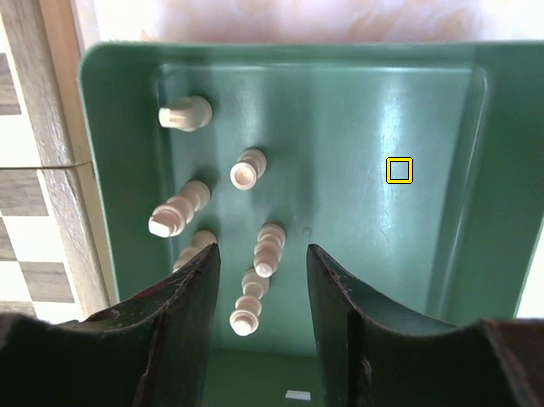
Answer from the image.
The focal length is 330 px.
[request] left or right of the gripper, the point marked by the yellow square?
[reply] right
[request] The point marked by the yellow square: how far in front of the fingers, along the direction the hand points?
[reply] 2.1 in
